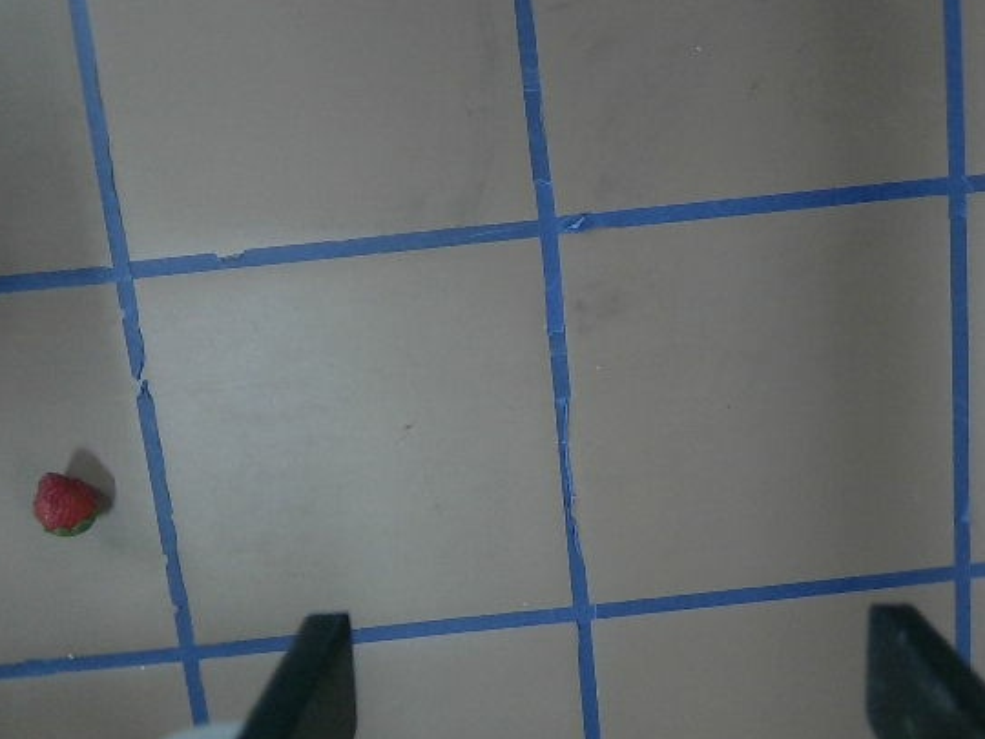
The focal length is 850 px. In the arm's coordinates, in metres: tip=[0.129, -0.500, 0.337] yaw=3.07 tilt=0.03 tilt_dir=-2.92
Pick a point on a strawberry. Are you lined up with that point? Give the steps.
Strawberry: pixel (66, 508)
Spot straight below the gripper: (552, 367)
Offset right in the image ~ -0.276 m
Offset up in the image ~ -0.069 m
Image right, in the arm's axes = (cos(yaw), sin(yaw)) = (cos(3.07), sin(3.07)) = (-0.997, 0.072)
Image up, in the arm's axes = (-sin(yaw), cos(yaw)) = (-0.072, -0.997)
Move = offset right * image right + offset up * image up = -0.276 * (-0.997, 0.072) + (-0.069) * (-0.072, -0.997) = (0.280, 0.049) m
New position = tip + move = (0.129, -0.500) + (0.280, 0.049) = (0.409, -0.451) m
Distance to move = sqrt(0.280**2 + 0.049**2) = 0.284 m
Lined up (within 0.02 m)? 0.284 >= 0.02, so no
